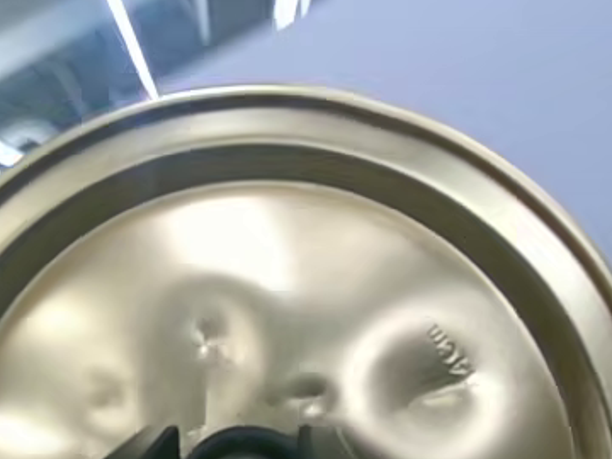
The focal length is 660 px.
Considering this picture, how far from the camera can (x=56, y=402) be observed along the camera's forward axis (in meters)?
0.14

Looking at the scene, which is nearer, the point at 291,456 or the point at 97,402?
the point at 291,456

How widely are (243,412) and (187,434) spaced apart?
1.3 cm

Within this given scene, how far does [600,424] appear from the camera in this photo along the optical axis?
0.431 feet

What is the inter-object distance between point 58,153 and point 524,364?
110 millimetres

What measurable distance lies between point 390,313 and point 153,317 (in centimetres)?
5.2

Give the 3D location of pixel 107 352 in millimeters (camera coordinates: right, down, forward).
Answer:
(-44, 27, 145)

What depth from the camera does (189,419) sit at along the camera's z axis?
140 mm

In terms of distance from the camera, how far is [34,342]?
14.7 cm

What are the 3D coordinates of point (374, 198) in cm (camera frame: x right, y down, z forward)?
(1.5, -0.7, 14.8)

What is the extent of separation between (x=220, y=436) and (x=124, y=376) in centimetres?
3.0

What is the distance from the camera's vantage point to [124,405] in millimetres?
142

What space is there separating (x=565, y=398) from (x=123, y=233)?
103mm

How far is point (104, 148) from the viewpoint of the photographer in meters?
0.15

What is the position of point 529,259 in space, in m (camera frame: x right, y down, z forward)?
(0.047, 0.006, 0.138)

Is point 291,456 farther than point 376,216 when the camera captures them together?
No

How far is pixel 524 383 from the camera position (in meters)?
0.14

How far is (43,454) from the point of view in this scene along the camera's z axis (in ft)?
0.46

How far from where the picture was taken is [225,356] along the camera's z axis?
0.467ft

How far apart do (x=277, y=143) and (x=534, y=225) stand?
0.188ft

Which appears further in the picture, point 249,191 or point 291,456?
point 249,191
